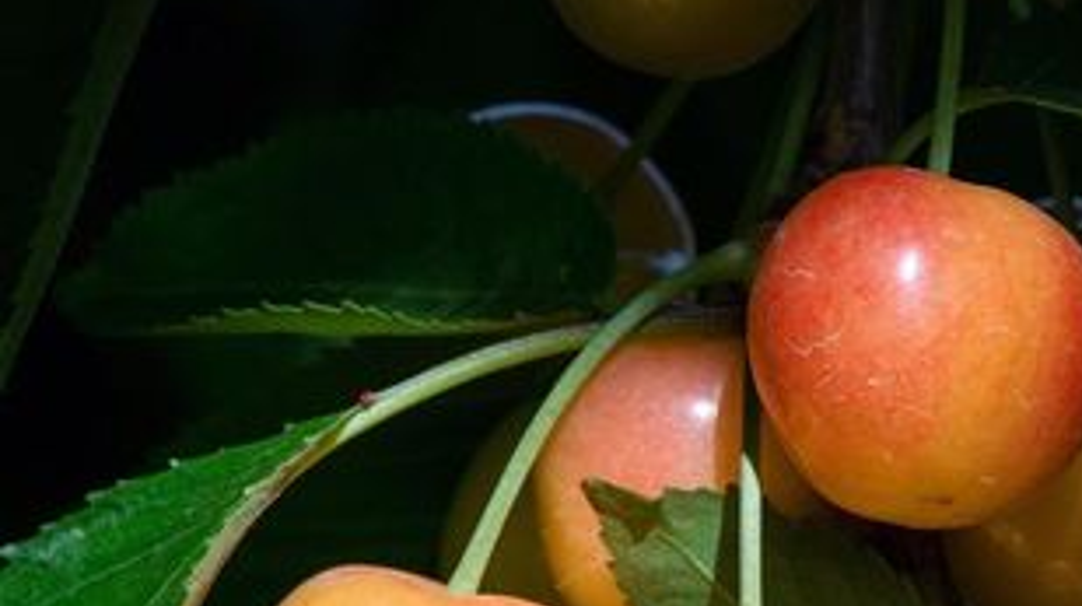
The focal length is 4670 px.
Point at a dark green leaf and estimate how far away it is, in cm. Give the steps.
Position in the image: (351, 236)
Edges: (71, 278), (604, 222)
Size in the image = √((604 − 71)² + (278 − 222)²) = 536 px
Physical size ≈ 3.7 cm
Distance = focal length × physical size ÷ size in the image = 4670 × 3.7 ÷ 536 = 32.2 cm
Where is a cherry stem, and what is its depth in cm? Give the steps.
Position in the image: (569, 390)
Edges: (449, 586), (723, 246)
Size in the image = √((723 − 449)² + (586 − 246)²) = 437 px
Physical size ≈ 2.9 cm
Distance = focal length × physical size ÷ size in the image = 4670 × 2.9 ÷ 437 = 31.0 cm
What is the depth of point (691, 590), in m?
0.302
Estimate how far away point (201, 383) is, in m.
0.366
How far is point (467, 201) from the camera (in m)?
0.320
